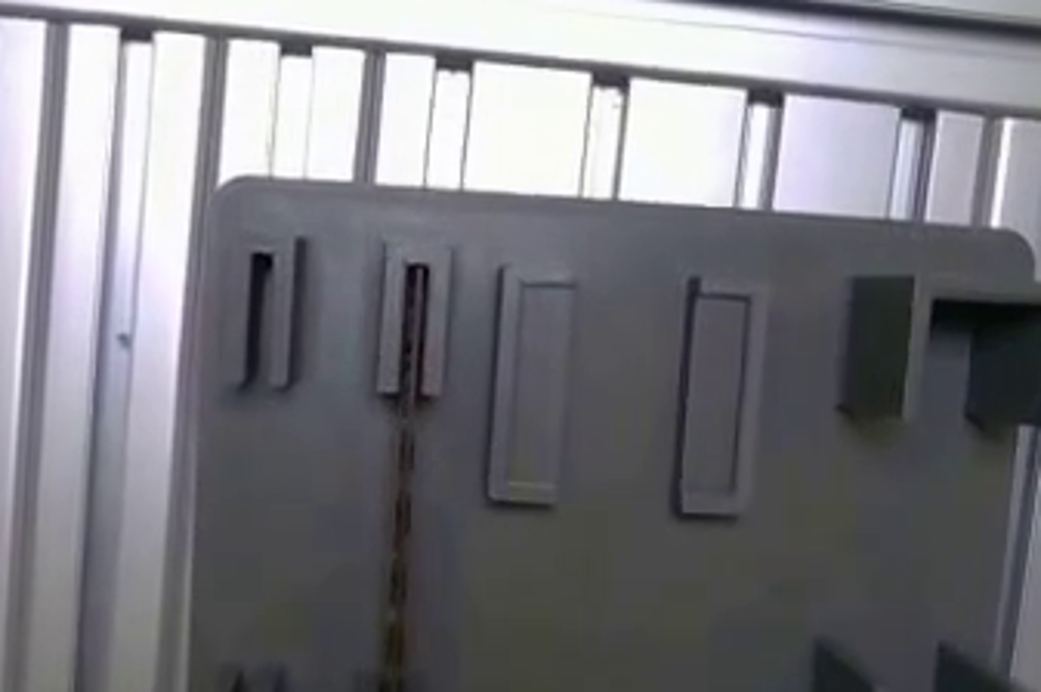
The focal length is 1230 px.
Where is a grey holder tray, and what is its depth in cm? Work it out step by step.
Pixel: (702, 421)
Endpoints: (192, 588), (994, 642)
Span in pixels = √((994 - 192)² + (642 - 588)²) = 804 px
Real span ≈ 20.5 cm
Depth = focal length × real span / span in pixels = 1230 × 20.5 / 804 = 31.4 cm
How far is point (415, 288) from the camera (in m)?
0.29
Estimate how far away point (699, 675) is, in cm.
31.1
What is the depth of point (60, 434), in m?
0.31
